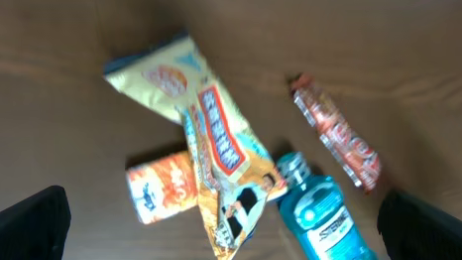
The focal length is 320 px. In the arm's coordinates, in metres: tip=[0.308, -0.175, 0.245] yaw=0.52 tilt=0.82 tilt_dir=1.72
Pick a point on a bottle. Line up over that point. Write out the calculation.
Bottle: pixel (315, 215)
Spot straight below the gripper: (127, 194)
Error right in the image ≈ 0.192 m
Error up in the image ≈ -0.021 m
Image right, in the arm's axes = (cos(yaw), sin(yaw)) = (cos(0.52), sin(0.52)) = (0.868, 0.497)
Image up, in the arm's axes = (-sin(yaw), cos(yaw)) = (-0.497, 0.868)
Move = error right × image right + error up × image up = 0.192 × (0.868, 0.497) + (-0.021) × (-0.497, 0.868) = (0.177, 0.077) m
Goal = tip + move = (0.308, -0.175) + (0.177, 0.077) = (0.485, -0.098) m
Length of the move = √(0.177² + 0.077²) = 0.193 m
Lined up already (within 0.02 m)? 0.193 ≥ 0.02, so no
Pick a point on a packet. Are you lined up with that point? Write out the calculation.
Packet: pixel (355, 156)
Spot straight below the gripper: (127, 194)
Error right in the image ≈ 0.266 m
Error up in the image ≈ 0.046 m
Image right, in the arm's axes = (cos(yaw), sin(yaw)) = (cos(0.52), sin(0.52)) = (0.868, 0.497)
Image up, in the arm's axes = (-sin(yaw), cos(yaw)) = (-0.497, 0.868)
Move = error right × image right + error up × image up = 0.266 × (0.868, 0.497) + 0.046 × (-0.497, 0.868) = (0.208, 0.172) m
Goal = tip + move = (0.308, -0.175) + (0.208, 0.172) = (0.516, -0.003) m
Length of the move = √(0.208² + 0.172²) = 0.270 m
Lined up (within 0.02 m)? 0.270 ≥ 0.02, so no
